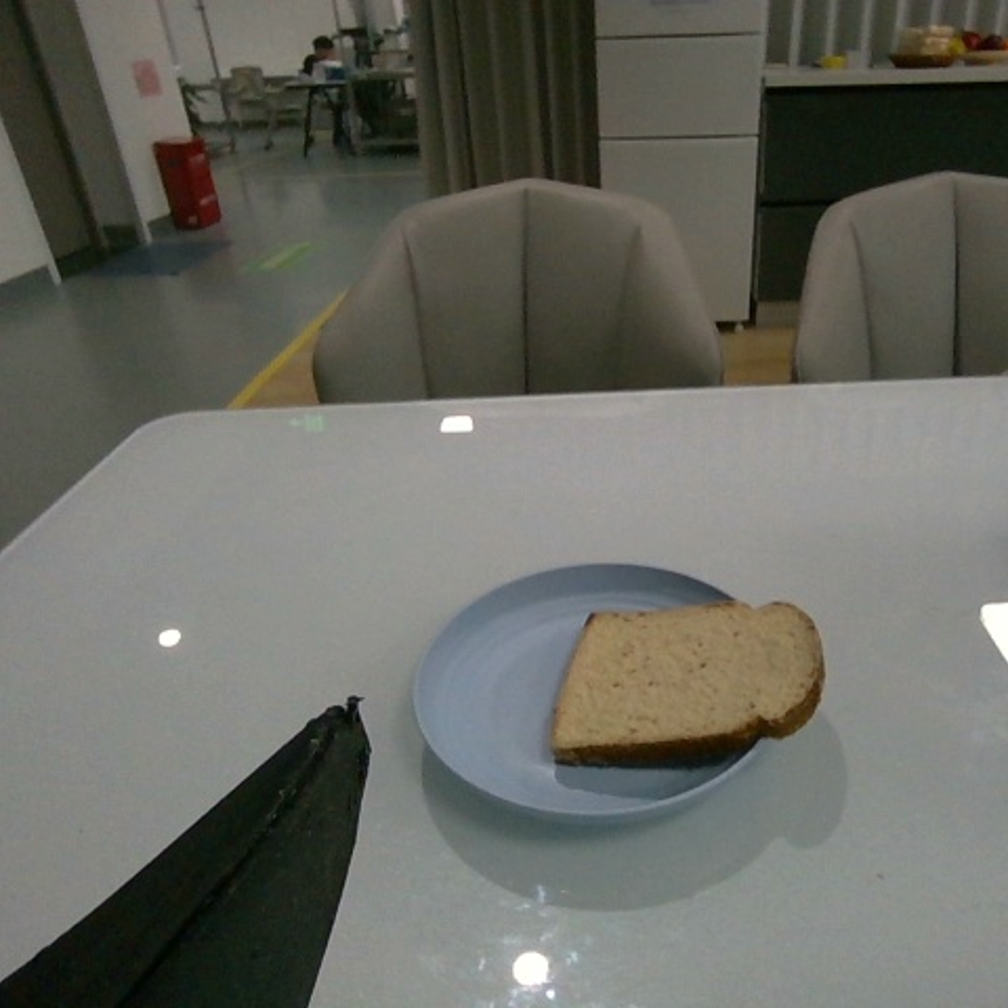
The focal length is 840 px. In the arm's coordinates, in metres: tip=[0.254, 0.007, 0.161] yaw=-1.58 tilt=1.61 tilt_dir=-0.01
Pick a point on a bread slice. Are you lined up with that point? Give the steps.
Bread slice: pixel (668, 687)
Going straight down, the gripper lands: below the image
Error right in the image: about 0.028 m
Error up in the image: about 0.259 m
Image right, in the arm's axes = (cos(yaw), sin(yaw)) = (cos(-1.58), sin(-1.58)) = (-0.009, -1.000)
Image up, in the arm's axes = (-sin(yaw), cos(yaw)) = (1.000, -0.009)
Move = error right * image right + error up * image up = 0.028 * (-0.009, -1.000) + 0.259 * (1.000, -0.009) = (0.259, -0.030) m
Target = tip + move = (0.254, 0.007) + (0.259, -0.030) = (0.513, -0.023) m
Distance to move = sqrt(0.259^2 + (-0.030)^2) = 0.261 m
Lined up (within 0.02 m)? 0.261 >= 0.02, so no
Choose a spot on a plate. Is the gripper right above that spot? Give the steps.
Plate: pixel (490, 673)
Going straight down, the gripper lands: below the image
Error right in the image: about -0.070 m
Error up in the image: about 0.300 m
Image right, in the arm's axes = (cos(yaw), sin(yaw)) = (cos(-1.58), sin(-1.58)) = (-0.009, -1.000)
Image up, in the arm's axes = (-sin(yaw), cos(yaw)) = (1.000, -0.009)
Move = error right * image right + error up * image up = -0.070 * (-0.009, -1.000) + 0.300 * (1.000, -0.009) = (0.301, 0.067) m
Target = tip + move = (0.254, 0.007) + (0.301, 0.067) = (0.555, 0.074) m
Distance to move = sqrt(0.301^2 + 0.067^2) = 0.308 m
Lined up (within 0.02 m)? 0.308 >= 0.02, so no
